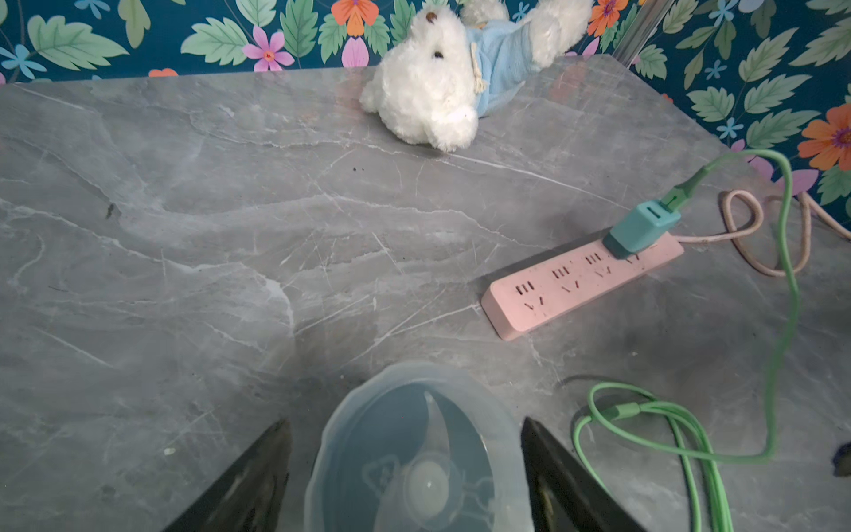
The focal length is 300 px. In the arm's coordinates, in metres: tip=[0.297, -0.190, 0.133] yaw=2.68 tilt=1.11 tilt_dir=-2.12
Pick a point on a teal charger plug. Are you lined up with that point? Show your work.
Teal charger plug: pixel (639, 227)
Where the gripper would land if lowered straight down: (381, 468)
Offset right in the image ≈ 0.212 m
Offset up in the image ≈ 0.165 m
Image right, in the arm's axes = (cos(yaw), sin(yaw)) = (cos(2.68), sin(2.68)) = (-0.895, 0.445)
Image up, in the arm's axes = (-sin(yaw), cos(yaw)) = (-0.445, -0.895)
Move = offset right × image right + offset up × image up = 0.212 × (-0.895, 0.445) + 0.165 × (-0.445, -0.895) = (-0.263, -0.053) m
New position = tip + move = (0.297, -0.190) + (-0.263, -0.053) = (0.034, -0.243) m
Length of the move = √((-0.263)² + (-0.053)²) = 0.268 m
Lined up (within 0.02 m)? 0.268 ≥ 0.02, so no
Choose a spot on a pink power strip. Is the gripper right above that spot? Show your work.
Pink power strip: pixel (575, 282)
Where the gripper would land if lowered straight down: (381, 468)
Offset right in the image ≈ 0.162 m
Offset up in the image ≈ 0.130 m
Image right, in the arm's axes = (cos(yaw), sin(yaw)) = (cos(2.68), sin(2.68)) = (-0.895, 0.445)
Image up, in the arm's axes = (-sin(yaw), cos(yaw)) = (-0.445, -0.895)
Move = offset right × image right + offset up × image up = 0.162 × (-0.895, 0.445) + 0.130 × (-0.445, -0.895) = (-0.203, -0.044) m
New position = tip + move = (0.297, -0.190) + (-0.203, -0.044) = (0.094, -0.234) m
Length of the move = √((-0.203)² + (-0.044)²) = 0.208 m
Lined up (within 0.02 m)? 0.208 ≥ 0.02, so no
